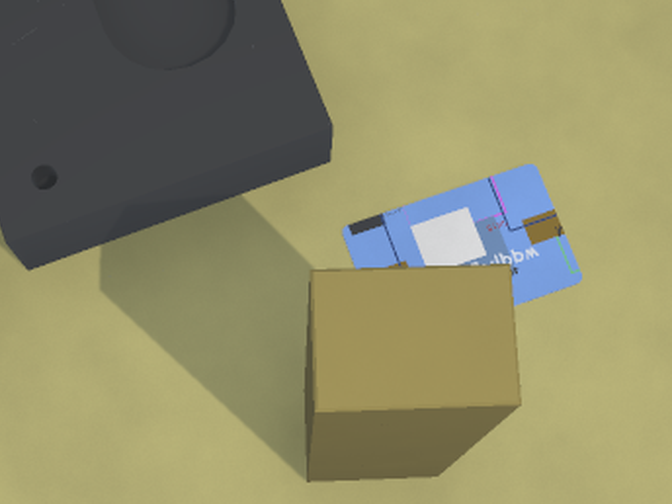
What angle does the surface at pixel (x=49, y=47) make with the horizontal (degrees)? 0
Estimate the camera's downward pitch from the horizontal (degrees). 75
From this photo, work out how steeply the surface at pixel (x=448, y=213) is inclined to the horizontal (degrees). 0
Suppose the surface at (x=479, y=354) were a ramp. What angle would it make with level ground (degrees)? 0
